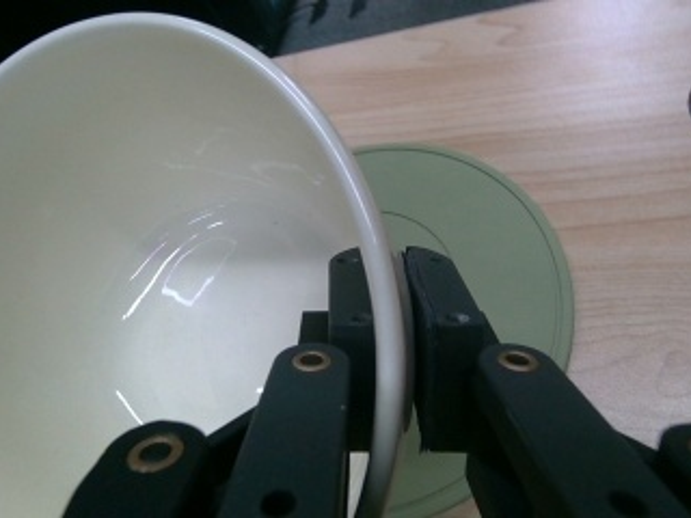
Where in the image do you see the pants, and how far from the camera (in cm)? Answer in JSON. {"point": null, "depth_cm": null}
